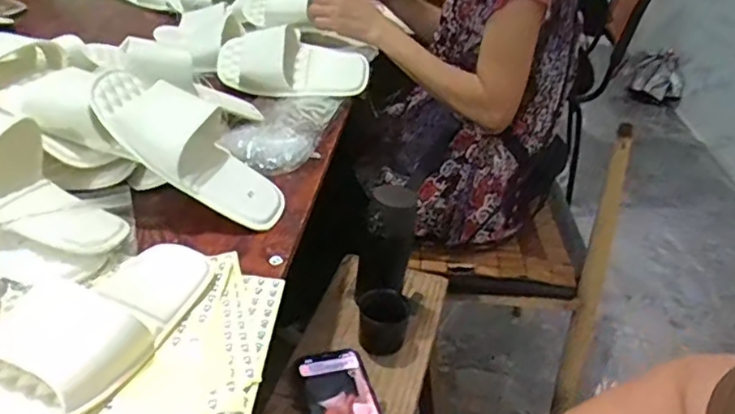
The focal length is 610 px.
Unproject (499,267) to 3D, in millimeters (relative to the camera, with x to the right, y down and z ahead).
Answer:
(223, 102, 1032)

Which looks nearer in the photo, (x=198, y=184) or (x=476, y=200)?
(x=198, y=184)

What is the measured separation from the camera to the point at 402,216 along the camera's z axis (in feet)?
2.388

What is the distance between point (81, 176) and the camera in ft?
2.166

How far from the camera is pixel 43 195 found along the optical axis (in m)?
0.611

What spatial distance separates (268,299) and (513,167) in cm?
61.6

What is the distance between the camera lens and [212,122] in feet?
2.261

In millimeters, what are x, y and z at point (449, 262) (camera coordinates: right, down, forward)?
(136, 92, 1017)

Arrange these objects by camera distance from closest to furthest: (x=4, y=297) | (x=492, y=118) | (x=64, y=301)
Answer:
1. (x=64, y=301)
2. (x=4, y=297)
3. (x=492, y=118)

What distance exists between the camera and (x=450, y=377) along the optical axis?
55.46 inches

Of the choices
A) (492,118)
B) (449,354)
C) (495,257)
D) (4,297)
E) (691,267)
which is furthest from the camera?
(691,267)

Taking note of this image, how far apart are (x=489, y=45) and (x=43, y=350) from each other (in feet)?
2.252

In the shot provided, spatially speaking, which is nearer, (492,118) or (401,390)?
(401,390)

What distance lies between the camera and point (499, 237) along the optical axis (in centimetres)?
107.9

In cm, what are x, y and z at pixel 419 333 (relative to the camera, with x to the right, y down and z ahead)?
(6.8, 16.4, 79.7)

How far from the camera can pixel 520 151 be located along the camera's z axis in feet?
3.491

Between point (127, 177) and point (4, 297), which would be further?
point (127, 177)

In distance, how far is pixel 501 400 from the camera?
4.706 ft

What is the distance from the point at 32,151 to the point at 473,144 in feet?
2.137

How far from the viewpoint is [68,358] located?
432 mm

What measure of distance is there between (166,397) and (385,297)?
14.33 inches

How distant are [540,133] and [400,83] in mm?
344

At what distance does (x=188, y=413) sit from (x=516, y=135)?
742 millimetres
